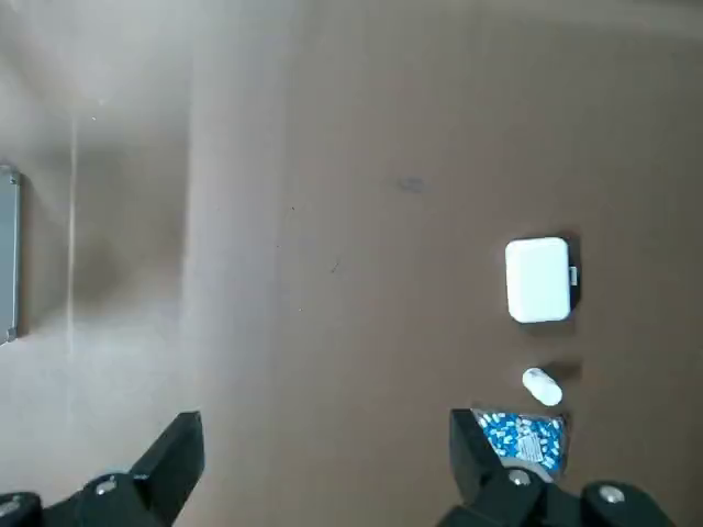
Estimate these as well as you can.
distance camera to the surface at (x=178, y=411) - 62 cm
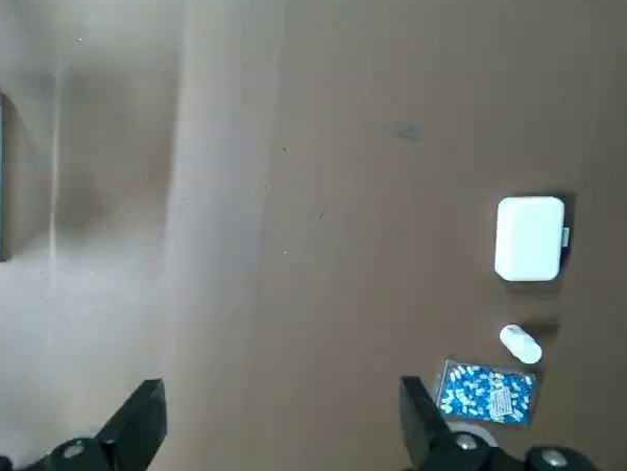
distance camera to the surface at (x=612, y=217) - 54 cm
